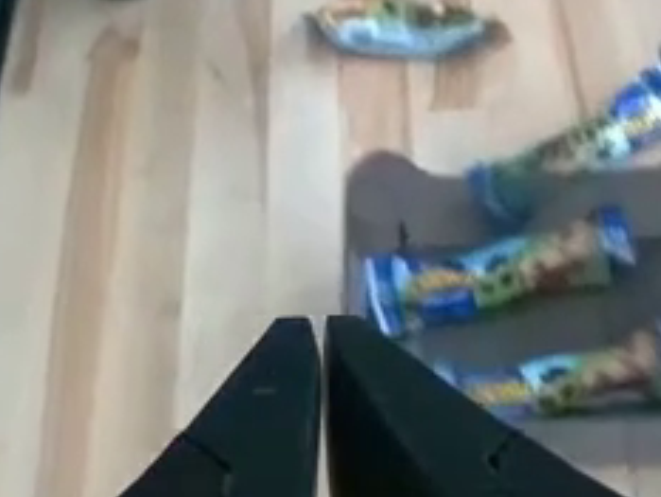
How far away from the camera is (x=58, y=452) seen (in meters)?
0.474

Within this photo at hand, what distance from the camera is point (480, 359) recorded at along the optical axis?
47.6 cm

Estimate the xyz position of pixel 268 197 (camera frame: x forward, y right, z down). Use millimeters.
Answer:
(542, -38, -30)

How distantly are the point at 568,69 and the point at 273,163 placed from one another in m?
0.187

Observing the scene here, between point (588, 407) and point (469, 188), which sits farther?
point (469, 188)

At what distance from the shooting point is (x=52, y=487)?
0.465 m

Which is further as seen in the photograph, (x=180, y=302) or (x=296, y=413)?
(x=180, y=302)

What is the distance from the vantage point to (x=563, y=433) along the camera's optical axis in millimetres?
440

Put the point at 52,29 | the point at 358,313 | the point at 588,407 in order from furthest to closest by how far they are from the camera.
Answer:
the point at 52,29
the point at 358,313
the point at 588,407

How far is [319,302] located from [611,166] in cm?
17.7

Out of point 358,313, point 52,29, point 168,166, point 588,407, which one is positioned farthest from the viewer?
point 52,29

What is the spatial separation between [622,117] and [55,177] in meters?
0.336

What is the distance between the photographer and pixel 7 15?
64.3 centimetres

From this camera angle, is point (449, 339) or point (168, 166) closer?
point (449, 339)

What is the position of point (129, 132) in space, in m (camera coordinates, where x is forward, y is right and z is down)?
(0.578, -0.129, -0.074)

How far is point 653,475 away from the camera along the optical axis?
445 mm

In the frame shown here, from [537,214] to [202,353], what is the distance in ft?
0.639

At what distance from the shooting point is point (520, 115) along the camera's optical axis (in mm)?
555

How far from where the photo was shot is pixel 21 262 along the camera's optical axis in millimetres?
535

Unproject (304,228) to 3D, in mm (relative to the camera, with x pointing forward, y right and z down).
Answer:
(530, -16, -12)

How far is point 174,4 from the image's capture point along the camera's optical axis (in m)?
0.632

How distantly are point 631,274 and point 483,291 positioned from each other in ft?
0.269

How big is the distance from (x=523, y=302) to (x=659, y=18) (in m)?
0.219
